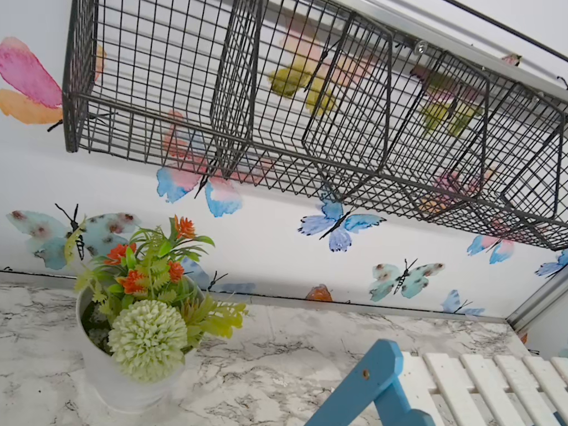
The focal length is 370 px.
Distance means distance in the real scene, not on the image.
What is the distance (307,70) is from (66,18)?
236 millimetres

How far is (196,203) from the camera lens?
500 mm

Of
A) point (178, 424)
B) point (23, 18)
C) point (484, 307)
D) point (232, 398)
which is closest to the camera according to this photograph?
point (23, 18)

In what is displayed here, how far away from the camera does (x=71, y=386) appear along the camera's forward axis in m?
0.383

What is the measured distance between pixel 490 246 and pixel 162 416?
0.627m

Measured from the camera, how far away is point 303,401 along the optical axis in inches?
19.17

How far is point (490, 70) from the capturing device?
0.454 meters

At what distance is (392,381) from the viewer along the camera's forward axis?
0.195 metres

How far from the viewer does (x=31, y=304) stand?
438 millimetres

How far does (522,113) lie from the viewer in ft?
1.671

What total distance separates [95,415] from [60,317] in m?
0.133

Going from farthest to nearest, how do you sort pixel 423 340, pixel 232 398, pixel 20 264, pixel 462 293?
pixel 462 293 > pixel 423 340 > pixel 20 264 > pixel 232 398

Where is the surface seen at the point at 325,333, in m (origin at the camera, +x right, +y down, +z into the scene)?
(0.068, 0.189, 0.602)

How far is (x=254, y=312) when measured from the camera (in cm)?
57.4

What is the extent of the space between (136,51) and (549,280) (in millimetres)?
898

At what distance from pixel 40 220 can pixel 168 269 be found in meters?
0.226

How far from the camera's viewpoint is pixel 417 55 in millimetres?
425

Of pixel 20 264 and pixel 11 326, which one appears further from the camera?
pixel 20 264

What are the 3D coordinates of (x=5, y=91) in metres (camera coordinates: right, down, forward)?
(-0.276, -0.110, 0.370)

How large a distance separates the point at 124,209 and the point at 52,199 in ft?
0.271

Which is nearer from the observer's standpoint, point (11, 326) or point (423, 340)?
point (11, 326)

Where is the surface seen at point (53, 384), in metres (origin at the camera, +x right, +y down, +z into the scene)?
(-0.254, 0.178, 0.377)

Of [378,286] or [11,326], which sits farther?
[378,286]
